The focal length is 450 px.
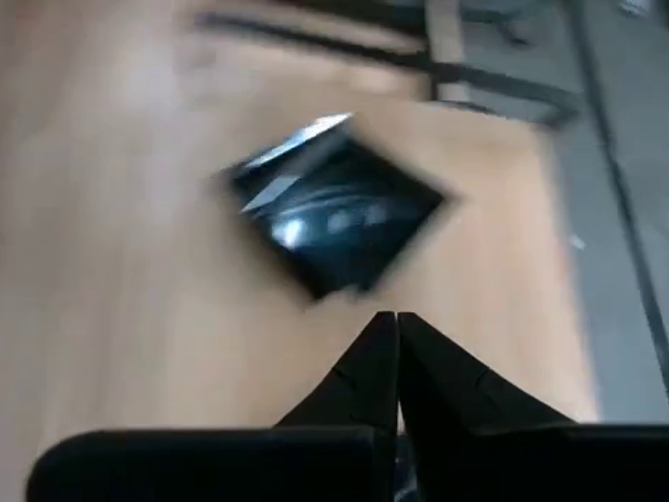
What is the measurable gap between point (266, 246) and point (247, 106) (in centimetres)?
6.8

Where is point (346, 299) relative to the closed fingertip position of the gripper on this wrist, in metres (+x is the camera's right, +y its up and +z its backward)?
(-0.011, -0.001, -0.078)

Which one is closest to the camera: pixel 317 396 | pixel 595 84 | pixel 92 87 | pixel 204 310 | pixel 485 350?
pixel 317 396

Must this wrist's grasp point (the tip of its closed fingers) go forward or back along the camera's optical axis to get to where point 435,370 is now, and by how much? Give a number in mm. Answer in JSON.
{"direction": "back", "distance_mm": 35}

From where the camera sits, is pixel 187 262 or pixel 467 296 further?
pixel 467 296

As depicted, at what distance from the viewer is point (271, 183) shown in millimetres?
185

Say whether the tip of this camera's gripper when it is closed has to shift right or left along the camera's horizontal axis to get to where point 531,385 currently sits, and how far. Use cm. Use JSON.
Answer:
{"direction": "right", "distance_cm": 7.1}

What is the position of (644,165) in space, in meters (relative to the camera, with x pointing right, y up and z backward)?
(1.226, 0.339, -1.704)

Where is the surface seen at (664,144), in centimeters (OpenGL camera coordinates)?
(137.3, 44.5, -178.9)

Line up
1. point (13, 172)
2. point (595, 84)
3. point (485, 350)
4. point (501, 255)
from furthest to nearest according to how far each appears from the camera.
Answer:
point (595, 84)
point (13, 172)
point (501, 255)
point (485, 350)

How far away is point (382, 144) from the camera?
8.67 inches

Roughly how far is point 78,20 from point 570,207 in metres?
1.56

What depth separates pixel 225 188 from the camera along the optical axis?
190 mm

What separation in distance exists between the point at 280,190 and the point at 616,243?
169.4 centimetres

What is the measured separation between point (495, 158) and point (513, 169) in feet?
0.04

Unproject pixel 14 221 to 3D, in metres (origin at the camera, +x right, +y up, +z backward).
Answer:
(-0.209, 0.020, -0.304)

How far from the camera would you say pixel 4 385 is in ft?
0.89

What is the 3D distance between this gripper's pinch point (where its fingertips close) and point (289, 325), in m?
0.08

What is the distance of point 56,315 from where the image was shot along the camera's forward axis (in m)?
0.29

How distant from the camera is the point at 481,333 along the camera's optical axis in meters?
0.20

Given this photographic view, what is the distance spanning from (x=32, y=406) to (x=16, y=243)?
10.4cm

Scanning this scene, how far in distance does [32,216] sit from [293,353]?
237mm

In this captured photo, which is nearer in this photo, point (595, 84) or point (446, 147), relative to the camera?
point (446, 147)

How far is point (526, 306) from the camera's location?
0.687 feet

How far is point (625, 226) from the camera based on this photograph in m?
1.56

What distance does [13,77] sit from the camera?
339mm

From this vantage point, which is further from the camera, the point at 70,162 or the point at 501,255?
the point at 70,162
